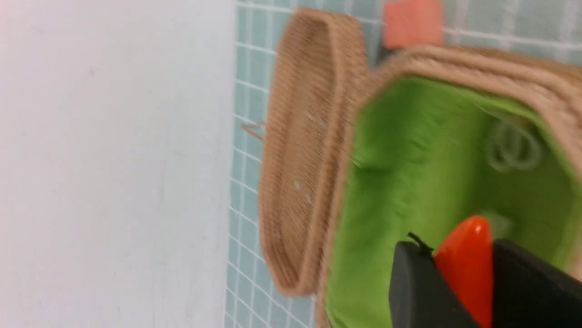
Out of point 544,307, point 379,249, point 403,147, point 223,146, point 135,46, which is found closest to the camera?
point 544,307

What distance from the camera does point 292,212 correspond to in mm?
484

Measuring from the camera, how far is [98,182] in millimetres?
487

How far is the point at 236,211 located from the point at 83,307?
0.233m

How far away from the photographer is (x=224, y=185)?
0.610 meters

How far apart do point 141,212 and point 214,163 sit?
0.118 meters

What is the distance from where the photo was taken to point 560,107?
18.3cm

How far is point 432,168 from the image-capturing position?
0.328m

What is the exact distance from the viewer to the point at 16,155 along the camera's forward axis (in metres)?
0.420

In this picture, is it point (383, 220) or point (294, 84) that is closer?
point (383, 220)

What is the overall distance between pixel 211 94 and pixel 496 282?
19.33 inches

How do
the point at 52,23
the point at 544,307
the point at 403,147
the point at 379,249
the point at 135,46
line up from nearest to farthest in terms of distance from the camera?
1. the point at 544,307
2. the point at 403,147
3. the point at 379,249
4. the point at 52,23
5. the point at 135,46

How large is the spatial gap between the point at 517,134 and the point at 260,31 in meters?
0.344

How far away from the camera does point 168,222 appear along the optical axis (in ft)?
1.867

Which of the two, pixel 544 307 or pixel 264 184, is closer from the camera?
pixel 544 307

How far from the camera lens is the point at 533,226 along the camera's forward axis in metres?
0.263

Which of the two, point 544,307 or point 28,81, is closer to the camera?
point 544,307

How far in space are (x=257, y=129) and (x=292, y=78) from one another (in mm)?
133

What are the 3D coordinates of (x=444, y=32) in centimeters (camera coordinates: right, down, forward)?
(12.4, -11.2, 34.0)

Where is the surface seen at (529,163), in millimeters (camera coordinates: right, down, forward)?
(153, -4, 267)

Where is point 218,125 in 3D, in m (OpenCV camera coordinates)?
(-0.105, -0.061, 0.570)

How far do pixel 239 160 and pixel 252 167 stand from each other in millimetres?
30

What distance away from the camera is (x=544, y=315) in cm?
8.5
